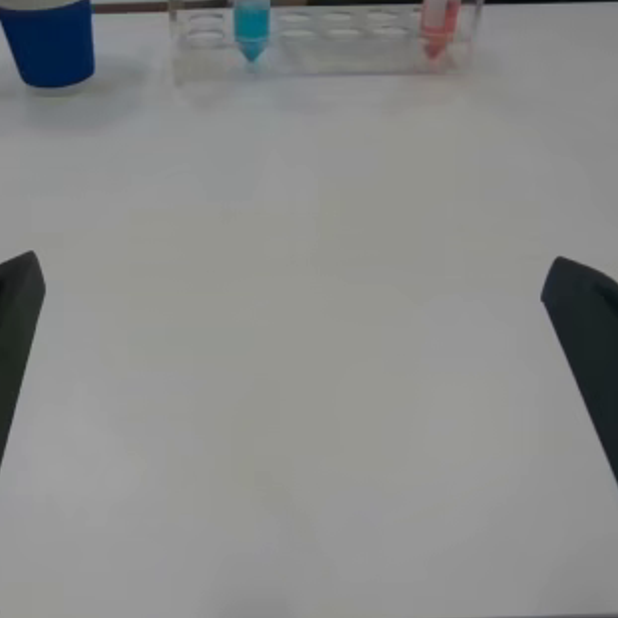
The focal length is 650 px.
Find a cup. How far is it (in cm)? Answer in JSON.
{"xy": [40, 44], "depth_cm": 46.7}
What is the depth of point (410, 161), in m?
0.421
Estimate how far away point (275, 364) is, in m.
0.296
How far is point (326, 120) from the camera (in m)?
0.464
